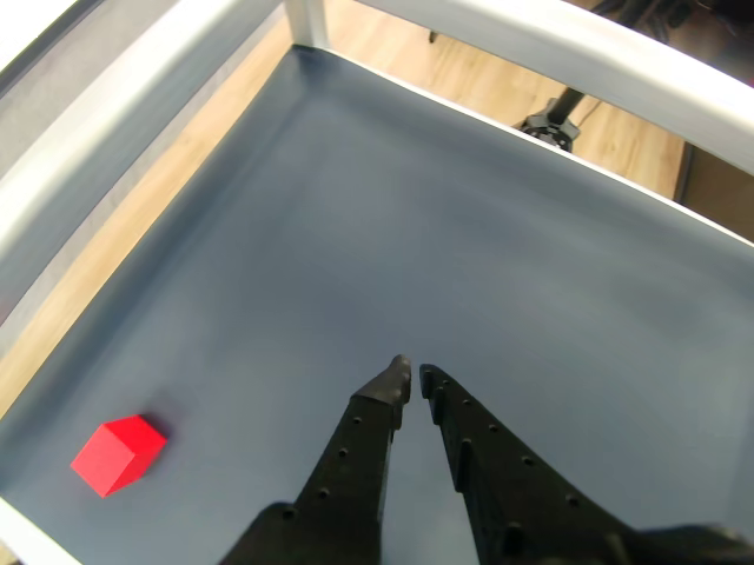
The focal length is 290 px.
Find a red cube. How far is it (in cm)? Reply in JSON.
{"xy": [118, 453], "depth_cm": 17.2}
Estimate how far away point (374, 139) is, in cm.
26.1
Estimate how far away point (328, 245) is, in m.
0.237
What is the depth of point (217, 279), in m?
0.229
